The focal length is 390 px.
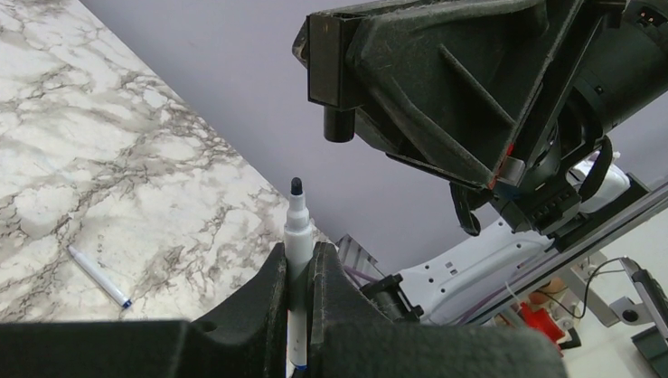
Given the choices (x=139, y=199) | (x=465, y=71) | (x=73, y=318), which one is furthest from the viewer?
(x=139, y=199)

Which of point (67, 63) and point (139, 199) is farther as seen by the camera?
point (67, 63)

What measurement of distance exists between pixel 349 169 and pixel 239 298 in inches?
27.23

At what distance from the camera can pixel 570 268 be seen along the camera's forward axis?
757 millimetres

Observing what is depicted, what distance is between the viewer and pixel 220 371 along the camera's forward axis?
43mm

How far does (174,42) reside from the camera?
2.477ft

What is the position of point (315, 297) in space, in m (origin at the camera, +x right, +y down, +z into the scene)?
(-0.004, 0.025, 0.090)

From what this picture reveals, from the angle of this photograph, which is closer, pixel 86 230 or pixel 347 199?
pixel 86 230

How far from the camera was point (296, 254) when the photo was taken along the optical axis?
11.7 centimetres

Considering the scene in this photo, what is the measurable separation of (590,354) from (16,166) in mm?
2821

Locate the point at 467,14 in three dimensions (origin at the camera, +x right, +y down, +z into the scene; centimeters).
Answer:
(3.9, -5.1, 11.7)

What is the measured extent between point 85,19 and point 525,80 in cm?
78.7

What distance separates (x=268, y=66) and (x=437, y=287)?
19.74 inches

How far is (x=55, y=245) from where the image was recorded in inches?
14.53

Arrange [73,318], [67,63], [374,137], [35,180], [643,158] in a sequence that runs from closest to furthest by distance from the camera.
[374,137], [73,318], [35,180], [67,63], [643,158]

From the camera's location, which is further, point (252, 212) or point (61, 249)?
point (252, 212)

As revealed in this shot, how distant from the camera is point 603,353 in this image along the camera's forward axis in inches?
88.91

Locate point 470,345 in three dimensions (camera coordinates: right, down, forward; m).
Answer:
(0.011, 0.013, 0.032)

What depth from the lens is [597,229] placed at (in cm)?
46.7

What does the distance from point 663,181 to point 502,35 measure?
70.9cm

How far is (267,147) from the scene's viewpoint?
0.790 metres

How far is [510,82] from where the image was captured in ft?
0.485

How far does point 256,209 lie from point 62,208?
0.307m
